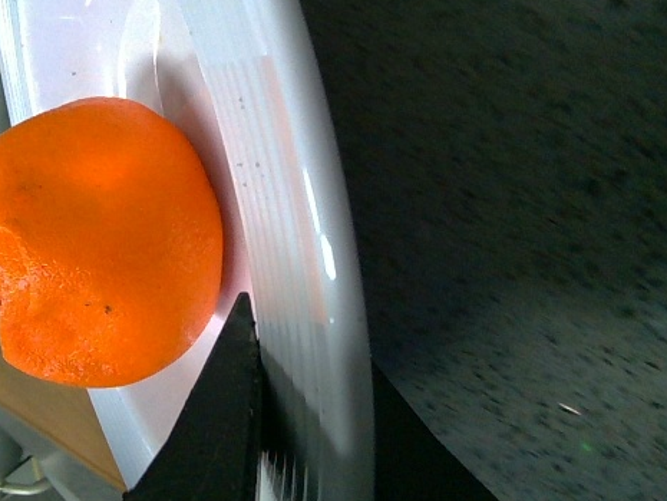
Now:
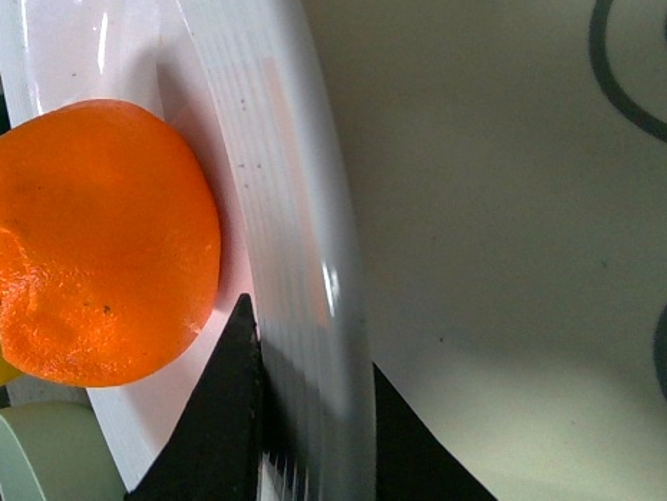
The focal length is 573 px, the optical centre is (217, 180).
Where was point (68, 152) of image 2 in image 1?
moved
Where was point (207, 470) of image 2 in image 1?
on the gripper
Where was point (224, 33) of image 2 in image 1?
moved
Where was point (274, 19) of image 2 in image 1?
moved
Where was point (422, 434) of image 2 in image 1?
on the gripper
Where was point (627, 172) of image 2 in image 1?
out of view
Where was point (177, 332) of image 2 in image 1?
moved
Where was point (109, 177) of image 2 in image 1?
moved
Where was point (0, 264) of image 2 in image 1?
moved
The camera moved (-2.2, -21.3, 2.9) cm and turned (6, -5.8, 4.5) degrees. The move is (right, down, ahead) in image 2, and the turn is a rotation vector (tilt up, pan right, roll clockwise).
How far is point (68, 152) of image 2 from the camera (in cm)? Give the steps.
In image 1: it moved, so can't triangulate
Depth ≈ 12.5 cm
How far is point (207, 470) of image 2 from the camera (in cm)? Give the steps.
In image 1: it moves with the camera, so can't triangulate
Depth ≈ 6.2 cm
